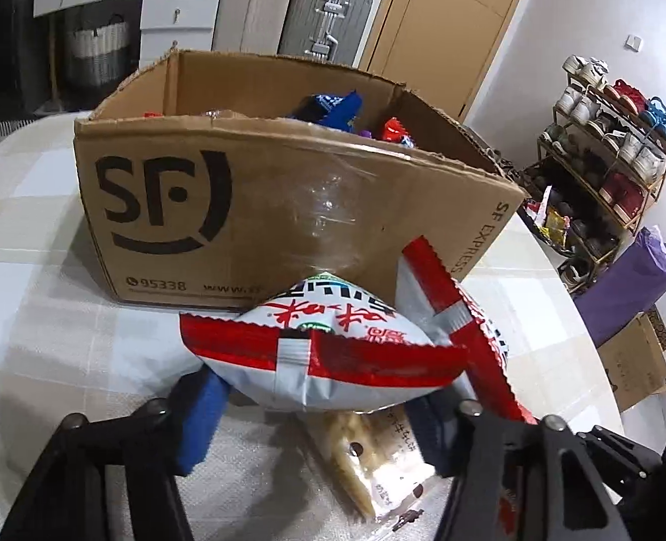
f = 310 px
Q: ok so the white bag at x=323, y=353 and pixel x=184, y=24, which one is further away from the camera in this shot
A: pixel x=184, y=24
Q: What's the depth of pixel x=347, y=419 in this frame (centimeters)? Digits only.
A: 11.7
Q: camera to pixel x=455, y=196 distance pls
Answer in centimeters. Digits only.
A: 11.7
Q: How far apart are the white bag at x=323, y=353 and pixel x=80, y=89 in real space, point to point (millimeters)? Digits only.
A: 2066
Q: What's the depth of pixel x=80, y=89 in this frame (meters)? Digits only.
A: 1.087
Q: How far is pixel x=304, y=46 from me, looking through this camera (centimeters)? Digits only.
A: 131.5
